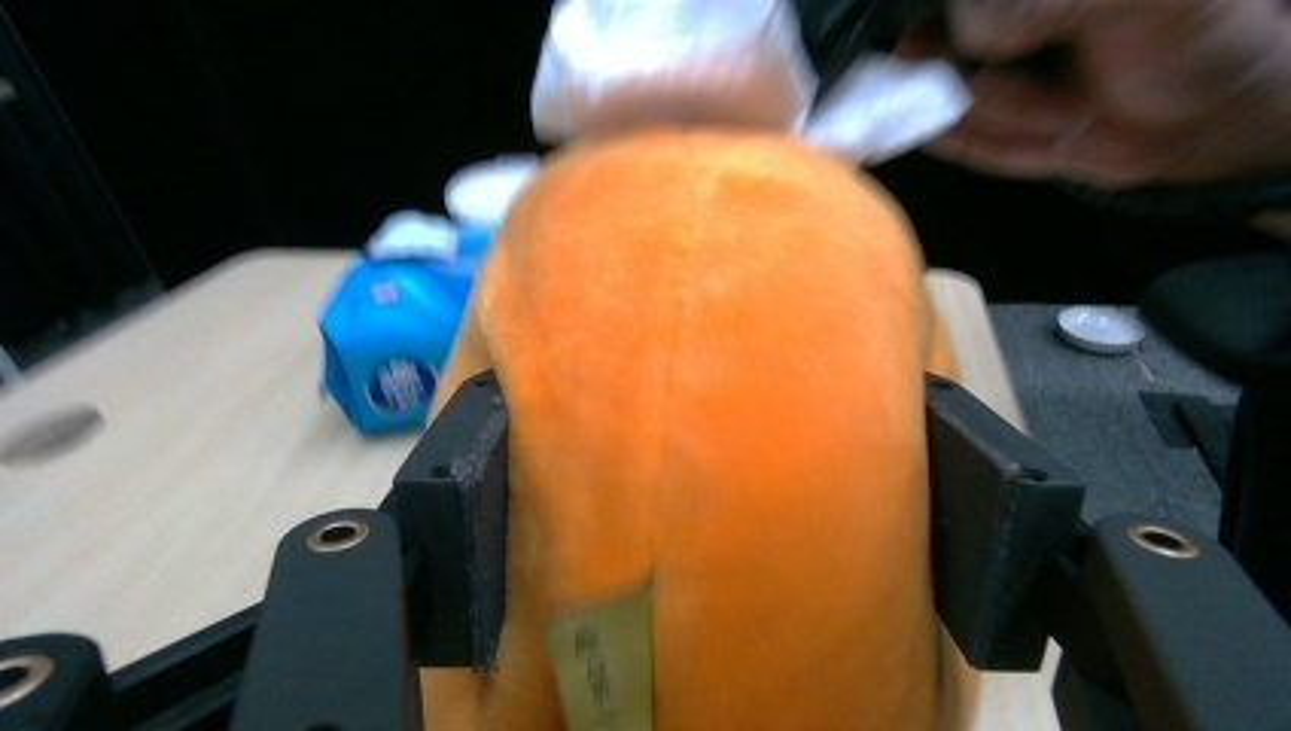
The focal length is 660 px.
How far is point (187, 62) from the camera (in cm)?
107.2
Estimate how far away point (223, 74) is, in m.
1.080
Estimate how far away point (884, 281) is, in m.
0.091
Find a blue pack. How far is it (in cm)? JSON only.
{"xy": [400, 382], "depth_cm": 32.4}
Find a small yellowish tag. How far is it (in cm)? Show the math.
Location: (604, 665)
Endpoints: (552, 656), (653, 656)
Size in pixels = 653 - 552 = 101 px
Actual size ~ 1.2 cm
Distance from the camera = focal length * actual size / size in pixels = 660 * 1.2 / 101 = 7.8 cm
